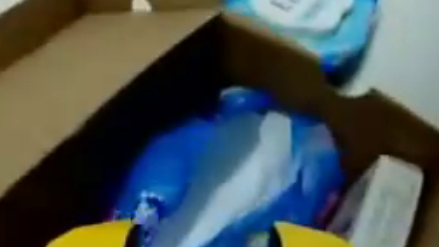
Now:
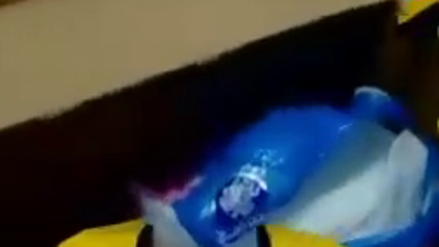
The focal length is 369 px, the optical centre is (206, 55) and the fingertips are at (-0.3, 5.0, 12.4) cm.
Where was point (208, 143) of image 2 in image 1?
[110, 184]
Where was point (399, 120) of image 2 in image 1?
[264, 105]
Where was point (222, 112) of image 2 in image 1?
[114, 155]
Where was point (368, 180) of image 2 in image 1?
[251, 164]
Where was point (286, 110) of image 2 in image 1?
[163, 136]
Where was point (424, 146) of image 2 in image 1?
[287, 119]
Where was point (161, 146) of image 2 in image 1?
[81, 197]
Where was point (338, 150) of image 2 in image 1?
[216, 150]
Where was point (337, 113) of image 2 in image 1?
[204, 123]
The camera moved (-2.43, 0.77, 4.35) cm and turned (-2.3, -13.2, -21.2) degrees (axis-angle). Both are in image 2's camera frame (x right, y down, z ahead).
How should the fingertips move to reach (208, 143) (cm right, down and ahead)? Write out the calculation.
Match in image 1: (110, 184)
Lens distortion: too large to triangulate
Estimated depth ≈ 14.4 cm
Right of the camera = (x − centre x) × depth ÷ focal length = (208 − 206) × 14.4 ÷ 369 = 0.1 cm
Down from the camera = (y − centre y) × depth ÷ focal length = (143 − 55) × 14.4 ÷ 369 = 3.4 cm
Offset = (right, down, depth) − fingertips = (0.1, 3.4, 14.4) − (-0.3, 5.0, 12.4) = (0.4, -1.6, 2.0) cm
Between the fingers? no
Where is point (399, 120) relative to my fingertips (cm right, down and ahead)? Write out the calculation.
Match in image 1: (264, 105)
Lens distortion: too large to triangulate
Estimated depth ≈ 15.4 cm
Right of the camera ≈ 9.1 cm
Down from the camera ≈ 3.1 cm
Offset = (right, down, depth) − fingertips = (9.1, 3.1, 15.4) − (-0.3, 5.0, 12.4) = (9.4, -1.9, 3.0) cm
Between the fingers? no
